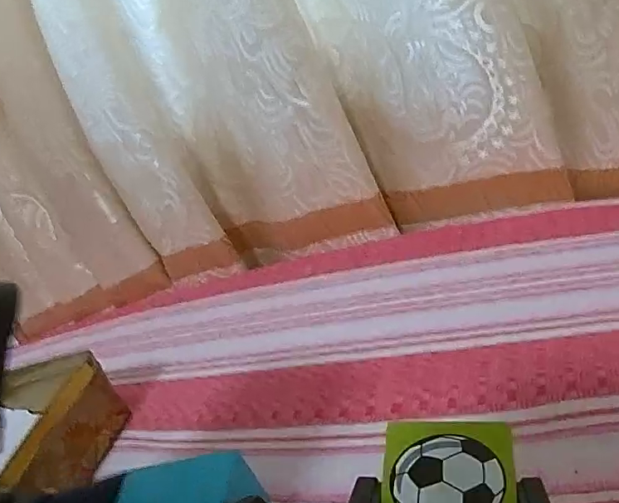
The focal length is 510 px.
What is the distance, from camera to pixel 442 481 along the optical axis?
103 mm

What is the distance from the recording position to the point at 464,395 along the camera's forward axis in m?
0.218

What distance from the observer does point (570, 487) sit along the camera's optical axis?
14.8cm

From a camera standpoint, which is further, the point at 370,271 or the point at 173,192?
the point at 173,192

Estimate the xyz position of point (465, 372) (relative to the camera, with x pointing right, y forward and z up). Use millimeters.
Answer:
(75, 232, -58)

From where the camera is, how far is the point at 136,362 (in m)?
0.407

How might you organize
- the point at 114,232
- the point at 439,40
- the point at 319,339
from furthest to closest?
the point at 114,232, the point at 439,40, the point at 319,339

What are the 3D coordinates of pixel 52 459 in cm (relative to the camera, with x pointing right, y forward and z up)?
(-15.4, 24.9, -10.5)

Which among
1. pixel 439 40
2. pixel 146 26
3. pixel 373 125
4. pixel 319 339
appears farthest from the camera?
pixel 146 26

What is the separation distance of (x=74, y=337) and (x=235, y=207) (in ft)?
0.838

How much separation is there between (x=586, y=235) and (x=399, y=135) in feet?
0.553

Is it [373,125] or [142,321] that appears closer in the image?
[373,125]

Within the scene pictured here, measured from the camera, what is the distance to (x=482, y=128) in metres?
0.376

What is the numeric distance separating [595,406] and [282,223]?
0.333 metres

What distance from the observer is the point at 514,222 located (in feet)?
1.229

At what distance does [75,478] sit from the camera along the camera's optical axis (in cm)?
26.0

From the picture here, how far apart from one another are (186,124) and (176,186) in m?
0.059

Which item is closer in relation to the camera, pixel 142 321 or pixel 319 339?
pixel 319 339

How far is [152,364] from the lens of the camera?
1.278 ft

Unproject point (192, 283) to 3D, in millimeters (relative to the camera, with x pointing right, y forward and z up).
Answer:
(-121, 519, -29)

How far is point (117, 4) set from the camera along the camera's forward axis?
1.416 feet

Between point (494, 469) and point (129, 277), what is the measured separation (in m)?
0.506

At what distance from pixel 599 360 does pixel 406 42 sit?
27.2 centimetres
